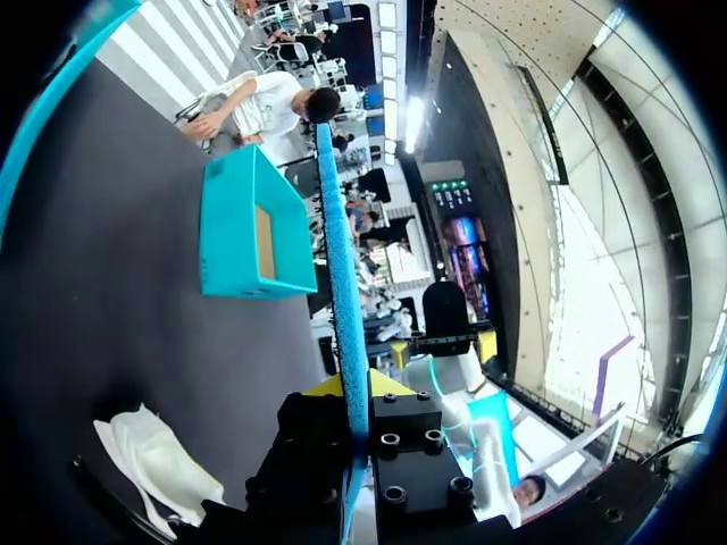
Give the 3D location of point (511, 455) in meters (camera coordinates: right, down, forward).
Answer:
(1.057, 1.251, 1.085)

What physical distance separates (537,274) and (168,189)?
18.926ft

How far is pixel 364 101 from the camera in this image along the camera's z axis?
4.994 m

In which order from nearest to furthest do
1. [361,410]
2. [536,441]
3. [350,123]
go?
1. [361,410]
2. [536,441]
3. [350,123]

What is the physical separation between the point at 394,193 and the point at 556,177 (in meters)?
4.191

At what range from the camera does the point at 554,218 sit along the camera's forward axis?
12.661 ft

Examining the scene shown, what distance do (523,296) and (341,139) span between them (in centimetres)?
555.4

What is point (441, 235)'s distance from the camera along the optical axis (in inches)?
233.31

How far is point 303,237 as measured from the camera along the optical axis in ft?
2.465

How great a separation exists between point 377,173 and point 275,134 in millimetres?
5004

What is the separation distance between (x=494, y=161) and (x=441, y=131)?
1.971 m

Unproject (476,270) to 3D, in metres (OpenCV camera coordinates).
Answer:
(2.986, -0.184, 5.740)

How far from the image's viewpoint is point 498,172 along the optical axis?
4834 mm

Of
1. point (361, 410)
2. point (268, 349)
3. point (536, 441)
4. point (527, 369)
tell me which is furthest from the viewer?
point (527, 369)

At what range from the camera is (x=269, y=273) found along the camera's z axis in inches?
27.94

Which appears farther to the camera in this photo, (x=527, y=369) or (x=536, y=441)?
(x=527, y=369)

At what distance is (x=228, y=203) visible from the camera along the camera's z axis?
40.0 cm

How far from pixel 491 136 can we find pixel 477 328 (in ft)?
20.656

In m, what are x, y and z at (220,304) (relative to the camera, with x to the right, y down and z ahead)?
(-0.298, 0.057, 0.448)

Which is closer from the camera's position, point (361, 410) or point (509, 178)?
point (361, 410)

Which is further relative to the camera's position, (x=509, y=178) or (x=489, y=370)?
(x=489, y=370)

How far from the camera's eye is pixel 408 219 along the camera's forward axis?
6070mm

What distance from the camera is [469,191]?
5.771m
